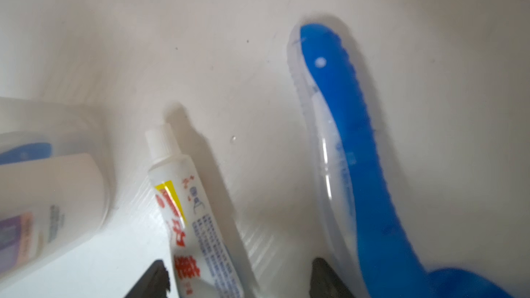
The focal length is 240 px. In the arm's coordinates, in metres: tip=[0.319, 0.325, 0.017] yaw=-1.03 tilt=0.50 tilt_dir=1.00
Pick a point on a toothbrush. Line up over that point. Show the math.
Toothbrush: pixel (356, 148)
Going straight down, the gripper lands at: (237, 274)
Gap right in the picture: about 0.042 m
Gap up in the picture: about 0.047 m
Picture right, in the arm's axes = (cos(yaw), sin(yaw)) = (cos(-1.03), sin(-1.03)) = (0.515, -0.857)
Picture up, in the arm's axes = (-sin(yaw), cos(yaw)) = (0.857, 0.515)
Move = gap right * picture right + gap up * picture up = 0.042 * (0.515, -0.857) + 0.047 * (0.857, 0.515) = (0.062, -0.012) m
Goal = tip + move = (0.319, 0.325) + (0.062, -0.012) = (0.381, 0.313) m
Distance to move = sqrt(0.062^2 + (-0.012)^2) = 0.063 m
Lined up to begin with (within 0.02 m)? 0.063 >= 0.02, so no
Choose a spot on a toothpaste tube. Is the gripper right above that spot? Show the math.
Toothpaste tube: pixel (197, 224)
Going straight down, the gripper lands at: (237, 274)
Gap right in the picture: about -0.015 m
Gap up in the picture: about 0.018 m
Picture right, in the arm's axes = (cos(yaw), sin(yaw)) = (cos(-1.03), sin(-1.03)) = (0.515, -0.857)
Picture up, in the arm's axes = (-sin(yaw), cos(yaw)) = (0.857, 0.515)
Move = gap right * picture right + gap up * picture up = -0.015 * (0.515, -0.857) + 0.018 * (0.857, 0.515) = (0.008, 0.022) m
Goal = tip + move = (0.319, 0.325) + (0.008, 0.022) = (0.327, 0.347) m
Distance to move = sqrt(0.008^2 + 0.022^2) = 0.023 m
Lined up (within 0.02 m)? 0.023 >= 0.02, so no
